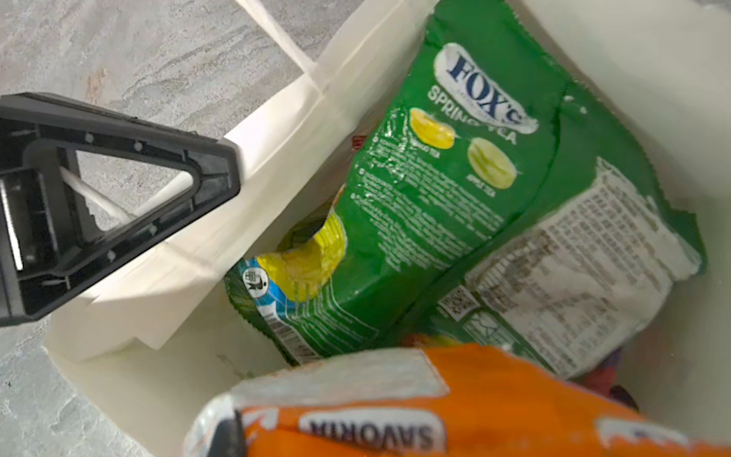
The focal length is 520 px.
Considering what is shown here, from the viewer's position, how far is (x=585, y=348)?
21.1cm

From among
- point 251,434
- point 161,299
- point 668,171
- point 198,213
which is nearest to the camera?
point 251,434

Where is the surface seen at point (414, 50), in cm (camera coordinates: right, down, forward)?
(1.5, -5.7, 17.9)

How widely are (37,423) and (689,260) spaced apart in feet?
1.535

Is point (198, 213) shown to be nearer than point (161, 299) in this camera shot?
Yes

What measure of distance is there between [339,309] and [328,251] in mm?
20

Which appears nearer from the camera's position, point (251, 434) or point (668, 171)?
point (251, 434)

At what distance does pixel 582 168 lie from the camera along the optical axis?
0.191 metres

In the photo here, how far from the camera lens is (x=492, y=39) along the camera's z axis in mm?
177

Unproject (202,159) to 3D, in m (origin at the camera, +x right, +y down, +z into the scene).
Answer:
(-0.052, -0.020, 0.157)

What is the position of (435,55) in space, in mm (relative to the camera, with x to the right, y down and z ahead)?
(22, -54, 176)

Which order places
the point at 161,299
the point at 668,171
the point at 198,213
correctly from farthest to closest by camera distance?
the point at 668,171 > the point at 161,299 > the point at 198,213

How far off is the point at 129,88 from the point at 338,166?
0.322 metres

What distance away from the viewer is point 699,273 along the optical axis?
8.59 inches

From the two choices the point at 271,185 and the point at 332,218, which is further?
the point at 332,218

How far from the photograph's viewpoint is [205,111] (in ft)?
1.419

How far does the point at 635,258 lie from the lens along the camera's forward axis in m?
0.203

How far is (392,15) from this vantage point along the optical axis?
0.155 m

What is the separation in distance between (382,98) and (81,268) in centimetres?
11.7

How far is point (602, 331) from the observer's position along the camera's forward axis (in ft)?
0.687

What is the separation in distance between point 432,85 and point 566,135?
4.6cm

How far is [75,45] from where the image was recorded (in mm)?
445

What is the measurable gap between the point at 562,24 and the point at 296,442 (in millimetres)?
149
